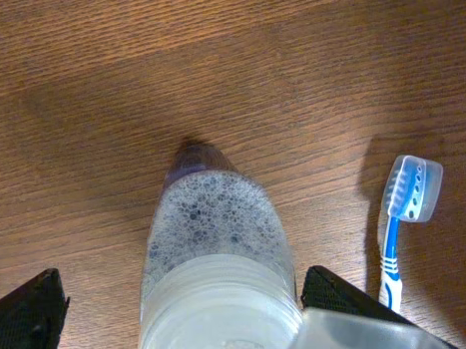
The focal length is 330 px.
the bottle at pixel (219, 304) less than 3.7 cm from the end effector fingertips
yes
